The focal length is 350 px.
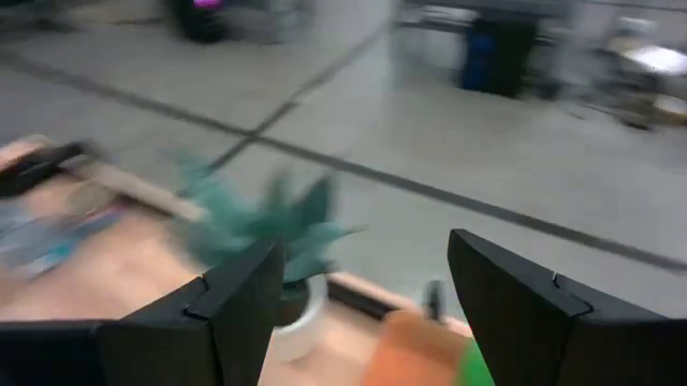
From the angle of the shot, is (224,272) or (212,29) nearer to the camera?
(224,272)

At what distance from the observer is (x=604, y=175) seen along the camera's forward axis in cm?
185.0

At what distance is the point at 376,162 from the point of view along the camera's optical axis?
199.4cm

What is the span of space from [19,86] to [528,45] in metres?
3.908

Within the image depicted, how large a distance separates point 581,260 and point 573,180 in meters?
0.545

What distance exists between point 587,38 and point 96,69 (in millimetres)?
4020

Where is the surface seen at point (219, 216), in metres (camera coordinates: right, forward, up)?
(-0.108, 0.308, -0.022)

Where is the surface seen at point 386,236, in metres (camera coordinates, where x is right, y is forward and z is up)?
(0.204, 1.599, -0.208)

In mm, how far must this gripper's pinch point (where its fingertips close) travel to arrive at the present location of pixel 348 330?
344

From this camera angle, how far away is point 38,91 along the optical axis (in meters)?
2.798

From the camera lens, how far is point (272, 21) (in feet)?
10.667

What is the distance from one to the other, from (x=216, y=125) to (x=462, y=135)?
160.2 centimetres

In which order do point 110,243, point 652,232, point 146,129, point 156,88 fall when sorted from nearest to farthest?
point 110,243 < point 652,232 < point 146,129 < point 156,88

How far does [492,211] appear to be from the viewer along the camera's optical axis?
169.3 cm

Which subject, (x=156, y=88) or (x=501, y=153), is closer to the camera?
(x=501, y=153)

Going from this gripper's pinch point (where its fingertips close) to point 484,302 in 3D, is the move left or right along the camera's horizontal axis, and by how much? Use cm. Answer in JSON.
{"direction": "right", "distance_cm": 2.5}

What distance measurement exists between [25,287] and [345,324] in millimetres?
441

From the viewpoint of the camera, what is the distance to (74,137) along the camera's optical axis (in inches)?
90.51

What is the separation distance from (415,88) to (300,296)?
2.491 meters

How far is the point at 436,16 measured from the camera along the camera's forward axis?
269.2 cm

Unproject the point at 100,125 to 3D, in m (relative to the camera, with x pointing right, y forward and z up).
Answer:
(-1.666, 2.390, 0.447)

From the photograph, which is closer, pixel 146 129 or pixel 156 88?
pixel 146 129

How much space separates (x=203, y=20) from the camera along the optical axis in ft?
10.425

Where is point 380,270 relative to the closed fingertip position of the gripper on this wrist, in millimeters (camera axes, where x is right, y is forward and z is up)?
(150, 1352, -315)

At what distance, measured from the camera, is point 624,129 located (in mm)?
2147

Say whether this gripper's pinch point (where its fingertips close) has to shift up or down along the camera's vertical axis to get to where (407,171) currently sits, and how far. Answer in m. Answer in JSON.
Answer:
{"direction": "up", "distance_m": 0.128}

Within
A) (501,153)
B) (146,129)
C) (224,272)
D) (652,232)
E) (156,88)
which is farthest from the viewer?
(156,88)
